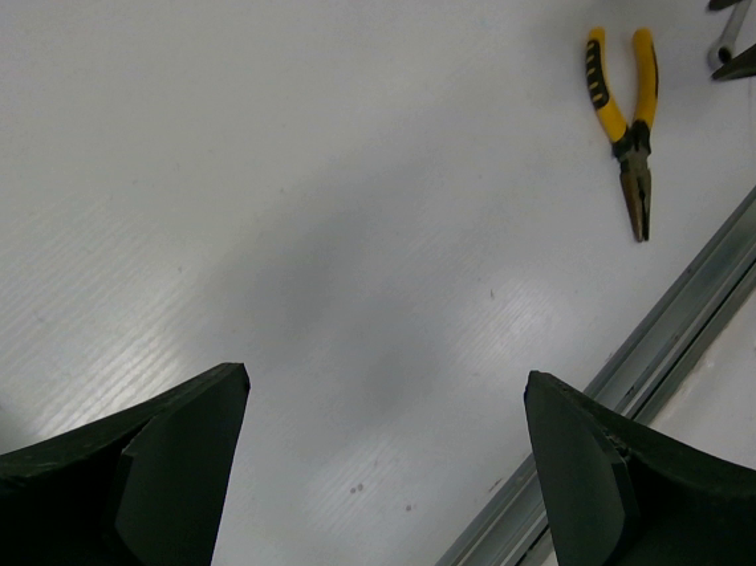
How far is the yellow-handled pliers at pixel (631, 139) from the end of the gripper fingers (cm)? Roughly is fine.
35

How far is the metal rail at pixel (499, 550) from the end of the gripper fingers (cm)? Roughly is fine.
29

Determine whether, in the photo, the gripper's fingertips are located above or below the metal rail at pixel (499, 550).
above

